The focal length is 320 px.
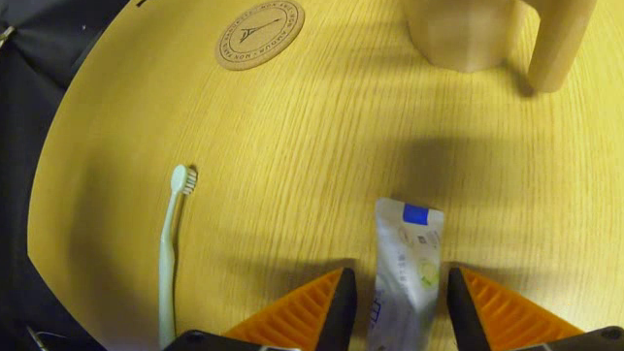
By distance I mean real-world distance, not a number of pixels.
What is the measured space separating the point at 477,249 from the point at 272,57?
21.9 cm

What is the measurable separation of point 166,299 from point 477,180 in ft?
0.757

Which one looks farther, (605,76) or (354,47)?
(354,47)

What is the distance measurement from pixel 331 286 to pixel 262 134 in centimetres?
12.9

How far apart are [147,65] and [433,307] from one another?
40.3 centimetres

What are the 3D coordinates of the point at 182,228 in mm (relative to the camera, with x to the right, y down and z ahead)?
(-100, 47, 222)

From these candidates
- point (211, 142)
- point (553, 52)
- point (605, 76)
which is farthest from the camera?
point (211, 142)

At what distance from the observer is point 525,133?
0.143m

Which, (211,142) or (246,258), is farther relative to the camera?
(211,142)

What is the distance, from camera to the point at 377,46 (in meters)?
0.204

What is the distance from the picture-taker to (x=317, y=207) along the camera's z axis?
183mm

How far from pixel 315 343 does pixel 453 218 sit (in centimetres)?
10.1

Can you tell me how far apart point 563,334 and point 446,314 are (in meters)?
0.071

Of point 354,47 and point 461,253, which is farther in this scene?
point 354,47

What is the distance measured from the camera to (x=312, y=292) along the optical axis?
128 mm

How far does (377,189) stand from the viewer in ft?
0.560

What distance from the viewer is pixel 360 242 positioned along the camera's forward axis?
166 mm

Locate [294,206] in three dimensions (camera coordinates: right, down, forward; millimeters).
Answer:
(-11, 21, 189)

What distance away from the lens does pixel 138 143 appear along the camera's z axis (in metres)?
0.282

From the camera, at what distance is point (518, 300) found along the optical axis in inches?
3.72

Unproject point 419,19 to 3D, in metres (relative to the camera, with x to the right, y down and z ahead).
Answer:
(0.057, -0.101, 0.150)

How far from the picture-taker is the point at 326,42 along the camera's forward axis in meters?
0.225

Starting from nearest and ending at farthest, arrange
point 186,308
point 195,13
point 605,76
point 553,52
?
point 553,52, point 605,76, point 186,308, point 195,13
